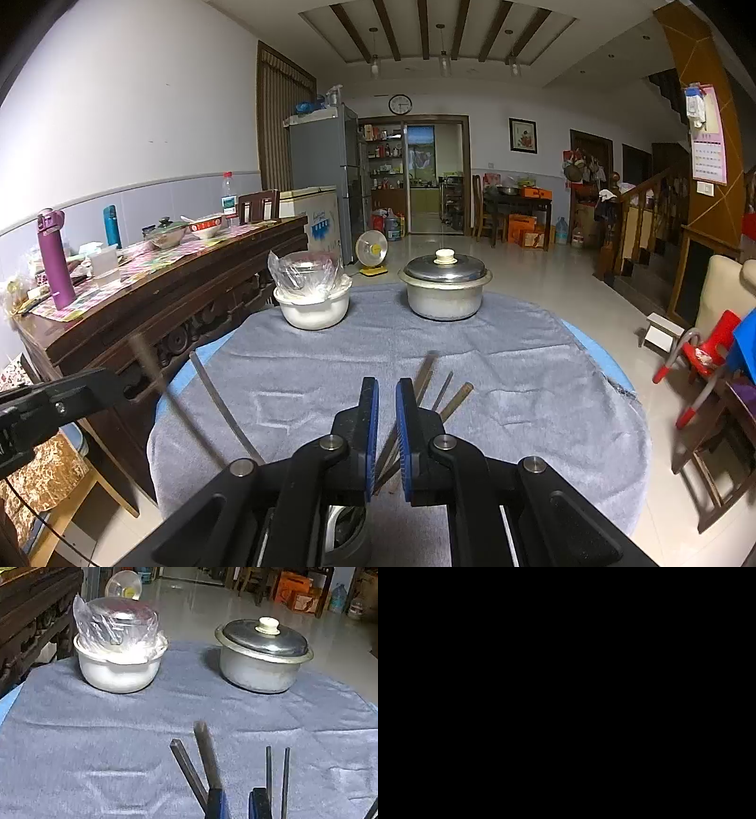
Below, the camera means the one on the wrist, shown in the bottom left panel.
**How wide is the lidded aluminium pot at column 263, row 656, so I know how far to open the claw?**
20.3 cm

**The plastic-wrapped bowl at column 121, row 662 or the round table at column 93, row 773, which one's closer?**
the round table

**Depth of the lidded aluminium pot at column 263, row 656 from the viewer?**
66.7 cm

